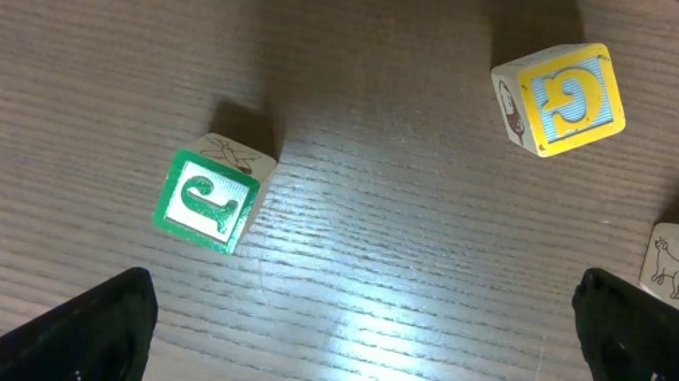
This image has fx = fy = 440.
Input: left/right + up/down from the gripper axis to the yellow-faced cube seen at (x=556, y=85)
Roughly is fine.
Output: right 6 centimetres, up 3 centimetres
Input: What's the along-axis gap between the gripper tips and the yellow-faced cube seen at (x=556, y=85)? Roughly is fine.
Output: 6 centimetres
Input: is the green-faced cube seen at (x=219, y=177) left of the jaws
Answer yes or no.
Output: yes
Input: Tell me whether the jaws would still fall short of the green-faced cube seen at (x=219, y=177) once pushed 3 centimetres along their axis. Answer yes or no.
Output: yes
